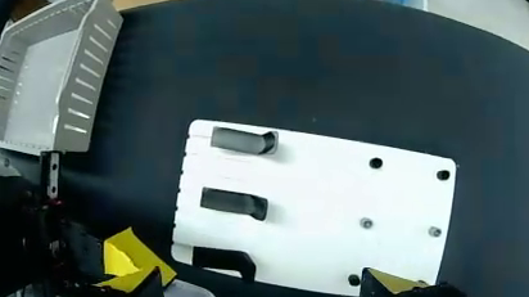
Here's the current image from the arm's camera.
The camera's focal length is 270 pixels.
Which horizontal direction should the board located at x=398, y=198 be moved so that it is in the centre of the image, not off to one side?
Left.

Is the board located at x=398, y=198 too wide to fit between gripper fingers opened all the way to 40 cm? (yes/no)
No.

